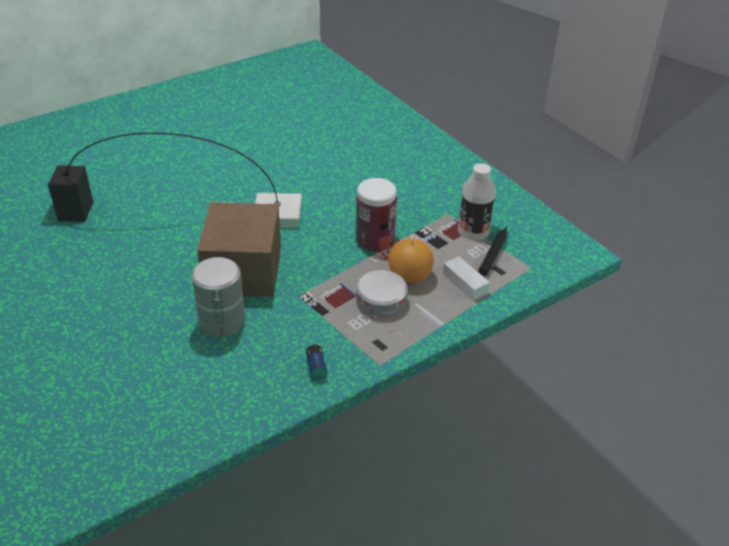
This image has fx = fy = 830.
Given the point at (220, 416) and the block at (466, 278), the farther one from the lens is the block at (466, 278).
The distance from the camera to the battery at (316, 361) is 1.3 m.
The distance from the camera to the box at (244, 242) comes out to 1.3 m.
